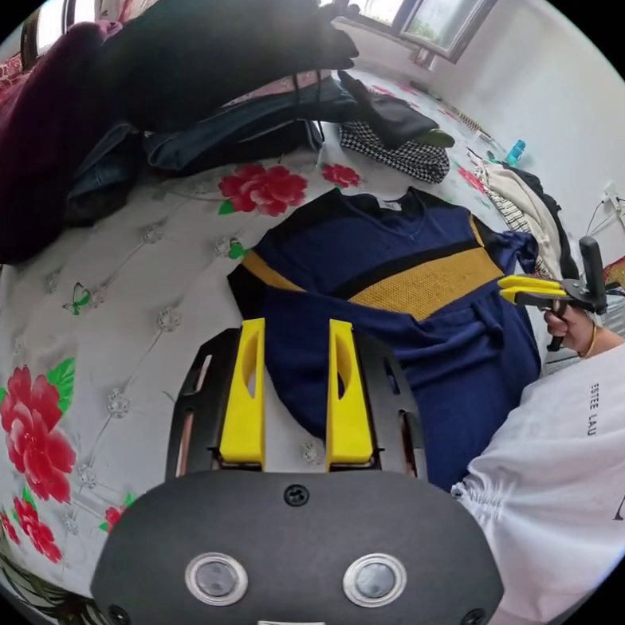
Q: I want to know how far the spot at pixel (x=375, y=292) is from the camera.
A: 340 millimeters.
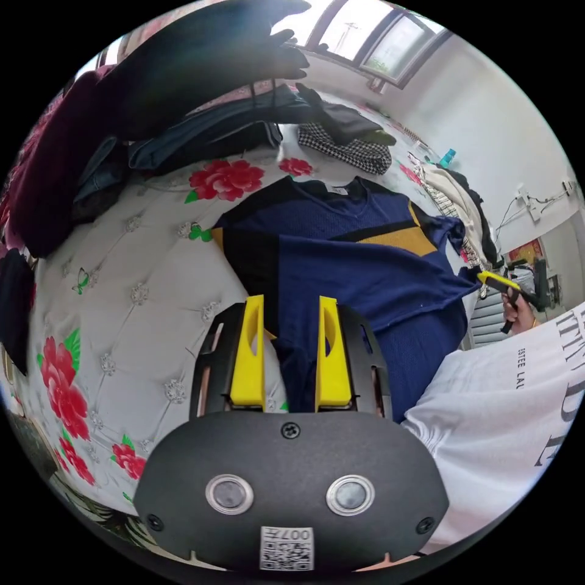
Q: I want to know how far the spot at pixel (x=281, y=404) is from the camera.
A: 220 millimeters.
